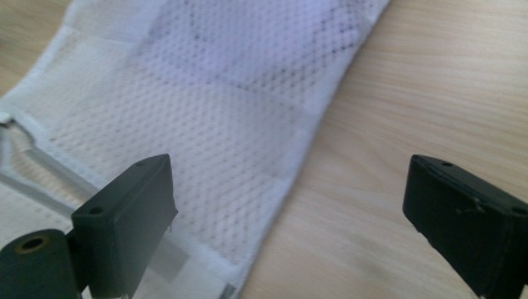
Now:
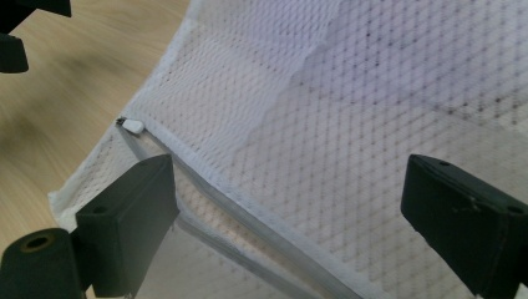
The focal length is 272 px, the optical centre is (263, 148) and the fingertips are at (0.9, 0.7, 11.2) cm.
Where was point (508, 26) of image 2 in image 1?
[271, 24]
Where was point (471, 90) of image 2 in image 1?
[254, 70]
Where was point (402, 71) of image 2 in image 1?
[211, 59]
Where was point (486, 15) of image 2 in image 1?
[259, 16]
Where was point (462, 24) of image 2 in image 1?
[246, 22]
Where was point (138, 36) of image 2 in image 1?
[28, 45]
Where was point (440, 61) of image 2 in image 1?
[234, 50]
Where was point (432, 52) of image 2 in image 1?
[230, 44]
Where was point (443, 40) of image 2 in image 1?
[236, 34]
